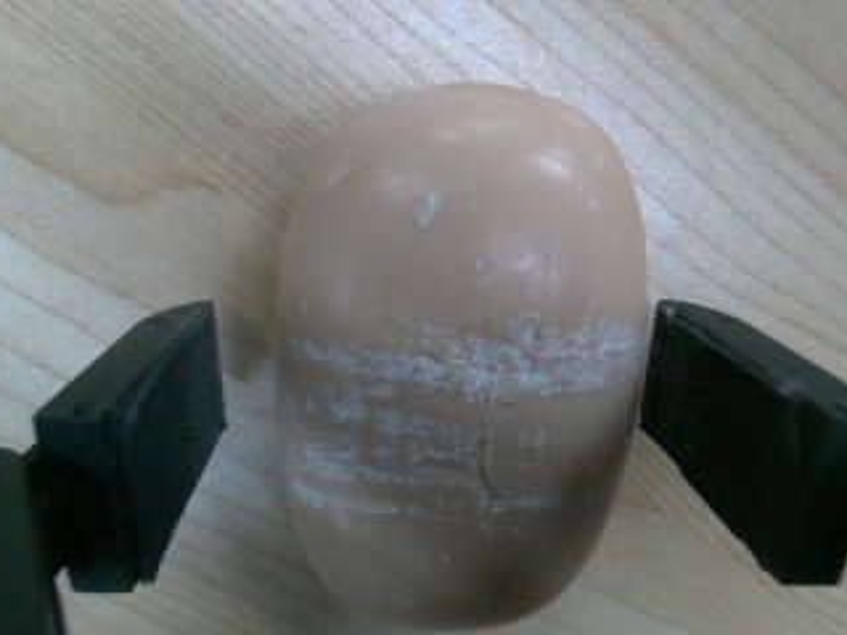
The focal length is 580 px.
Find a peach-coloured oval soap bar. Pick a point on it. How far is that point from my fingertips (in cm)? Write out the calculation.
Where the fingertips would meet: pixel (446, 350), depth ≈ 11.2 cm
Peach-coloured oval soap bar: pixel (461, 297), depth ≈ 6.7 cm
Forward = object depth - fingertip depth = 6.7 - 11.2 = -4.5 cm
Right of the fingertips ≈ -0.2 cm
Down from the fingertips ≈ -0.9 cm
Straight-line distance = √(forward² + right² + down²) = √((-4.5)² + (-0.2)² + (-0.9)²) = 4.6 cm
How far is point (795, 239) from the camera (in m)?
0.105
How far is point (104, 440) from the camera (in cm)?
6.0
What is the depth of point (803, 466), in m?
0.063
